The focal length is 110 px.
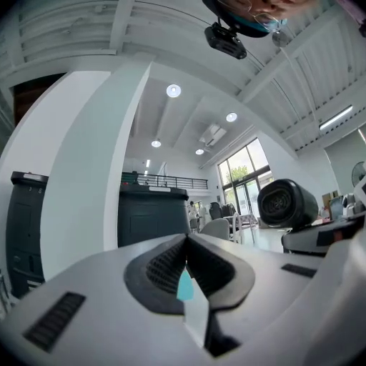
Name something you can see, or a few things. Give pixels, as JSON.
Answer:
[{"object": "hair dryer", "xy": [287, 203]}]

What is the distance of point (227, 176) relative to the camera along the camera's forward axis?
6.19 m

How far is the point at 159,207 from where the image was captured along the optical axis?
2.012 feet

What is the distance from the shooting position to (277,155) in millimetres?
3497

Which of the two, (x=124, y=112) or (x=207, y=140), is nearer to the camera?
(x=124, y=112)

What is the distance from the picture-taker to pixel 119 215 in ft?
1.65

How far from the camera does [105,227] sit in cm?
24.3

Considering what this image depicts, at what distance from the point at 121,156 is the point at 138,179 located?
5.70 meters

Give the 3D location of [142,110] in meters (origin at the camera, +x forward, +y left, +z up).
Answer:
(4.274, 1.879, 3.326)

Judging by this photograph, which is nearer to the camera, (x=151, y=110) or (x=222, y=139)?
(x=151, y=110)

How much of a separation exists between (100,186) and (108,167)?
6.0 centimetres

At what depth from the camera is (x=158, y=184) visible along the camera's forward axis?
6.07 meters

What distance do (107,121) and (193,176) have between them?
21.976 ft

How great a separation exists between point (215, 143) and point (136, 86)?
6313 millimetres

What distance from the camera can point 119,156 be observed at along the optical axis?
408mm

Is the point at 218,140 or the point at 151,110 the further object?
the point at 218,140

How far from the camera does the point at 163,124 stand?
4990 millimetres

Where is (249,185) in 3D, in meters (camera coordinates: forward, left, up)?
(4.938, -3.385, -0.134)
